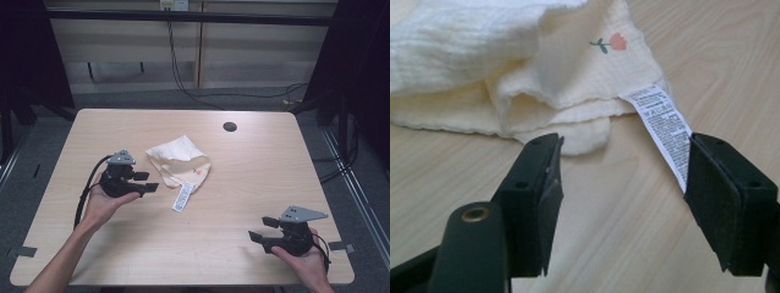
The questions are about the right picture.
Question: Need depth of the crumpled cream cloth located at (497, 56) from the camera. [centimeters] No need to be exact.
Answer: Depth: 17cm.

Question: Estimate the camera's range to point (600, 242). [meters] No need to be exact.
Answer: Roughly 0.17m.

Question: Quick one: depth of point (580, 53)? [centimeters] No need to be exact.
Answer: Somewhere near 23cm.

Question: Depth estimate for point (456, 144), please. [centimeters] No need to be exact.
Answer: 19cm from the camera.

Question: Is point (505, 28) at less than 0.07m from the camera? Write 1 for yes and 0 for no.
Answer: 0

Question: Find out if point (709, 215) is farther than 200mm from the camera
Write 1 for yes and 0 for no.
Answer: 0

